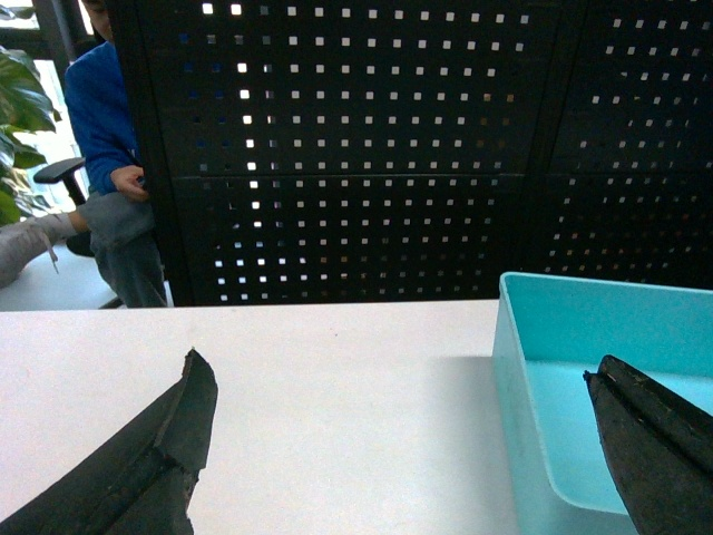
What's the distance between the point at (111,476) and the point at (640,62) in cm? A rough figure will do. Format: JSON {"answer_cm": 87}
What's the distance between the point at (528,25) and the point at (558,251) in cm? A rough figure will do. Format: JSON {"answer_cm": 41}
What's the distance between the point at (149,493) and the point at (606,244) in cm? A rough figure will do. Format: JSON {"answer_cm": 95}
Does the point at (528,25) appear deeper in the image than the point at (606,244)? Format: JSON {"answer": false}
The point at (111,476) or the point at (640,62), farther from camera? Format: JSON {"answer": "point at (640,62)"}
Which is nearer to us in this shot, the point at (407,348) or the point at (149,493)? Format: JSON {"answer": "point at (149,493)"}
